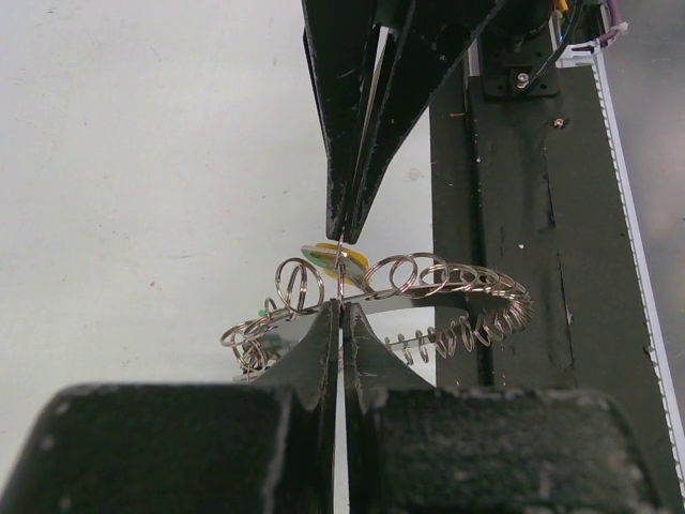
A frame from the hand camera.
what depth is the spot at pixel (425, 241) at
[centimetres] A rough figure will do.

roughly 37 centimetres

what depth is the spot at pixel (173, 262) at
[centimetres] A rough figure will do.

roughly 39 centimetres

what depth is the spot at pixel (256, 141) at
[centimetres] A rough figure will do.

roughly 42 centimetres

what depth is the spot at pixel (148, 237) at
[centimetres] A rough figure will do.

roughly 40 centimetres

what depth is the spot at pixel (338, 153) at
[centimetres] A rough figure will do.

roughly 14 centimetres

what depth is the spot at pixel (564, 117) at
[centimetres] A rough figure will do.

roughly 40 centimetres

